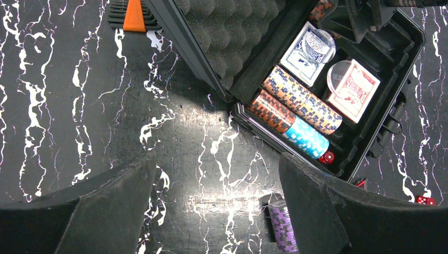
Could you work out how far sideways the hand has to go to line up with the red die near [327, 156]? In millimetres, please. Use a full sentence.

With respect to the gripper tips, the lateral displacement of the red die near [327, 156] is 176 millimetres to the right.

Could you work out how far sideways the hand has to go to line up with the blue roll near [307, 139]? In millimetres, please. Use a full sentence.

With respect to the gripper tips, the lateral displacement of the blue roll near [307, 139] is 133 millimetres to the right.

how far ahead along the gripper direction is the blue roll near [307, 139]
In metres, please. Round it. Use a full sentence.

Projected onto the approach axis, the distance from the fingertips to the blue roll near [307, 139] comes to 0.12 metres.

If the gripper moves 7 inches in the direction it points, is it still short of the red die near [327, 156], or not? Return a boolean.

False

